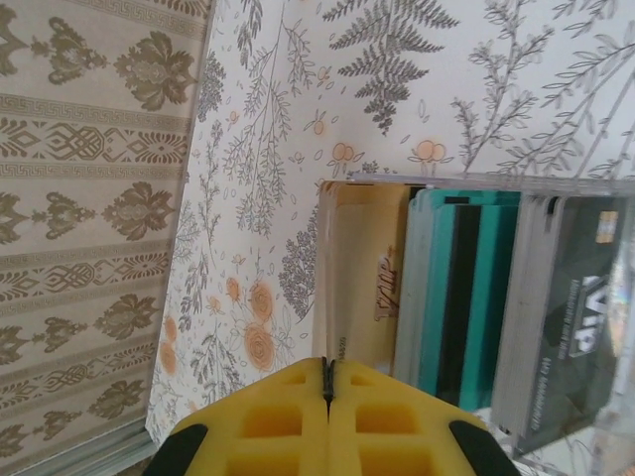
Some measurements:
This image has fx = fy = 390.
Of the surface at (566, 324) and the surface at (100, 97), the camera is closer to the surface at (566, 324).
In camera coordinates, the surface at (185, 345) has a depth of 0.416 meters.
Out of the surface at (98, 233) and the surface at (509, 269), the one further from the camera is the surface at (98, 233).
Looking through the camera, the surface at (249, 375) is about 0.341 meters away.
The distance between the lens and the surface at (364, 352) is 0.165 meters.
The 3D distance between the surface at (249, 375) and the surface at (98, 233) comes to 0.209 meters.
